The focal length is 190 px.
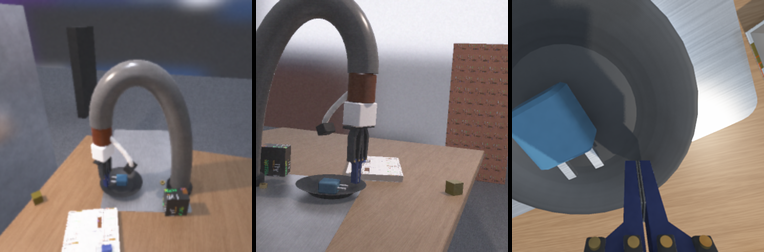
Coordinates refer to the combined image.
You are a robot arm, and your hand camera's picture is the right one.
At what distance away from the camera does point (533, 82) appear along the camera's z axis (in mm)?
110

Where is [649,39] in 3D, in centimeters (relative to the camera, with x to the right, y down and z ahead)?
(0.5, -4.3, 9.5)

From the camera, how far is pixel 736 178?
16.5cm

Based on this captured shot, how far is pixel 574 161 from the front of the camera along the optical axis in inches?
5.49

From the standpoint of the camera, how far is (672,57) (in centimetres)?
9.8

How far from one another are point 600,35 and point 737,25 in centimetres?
7.5

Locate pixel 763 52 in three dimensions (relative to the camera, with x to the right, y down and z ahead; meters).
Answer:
(0.070, -0.041, 0.114)

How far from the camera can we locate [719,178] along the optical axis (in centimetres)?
16.4

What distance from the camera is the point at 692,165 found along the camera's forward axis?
0.155 metres

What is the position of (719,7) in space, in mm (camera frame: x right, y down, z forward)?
(43, -63, 106)

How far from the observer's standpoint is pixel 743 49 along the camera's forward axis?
0.117 m

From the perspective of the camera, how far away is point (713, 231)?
0.642 ft

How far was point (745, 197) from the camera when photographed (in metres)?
0.176

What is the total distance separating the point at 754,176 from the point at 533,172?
17.6cm
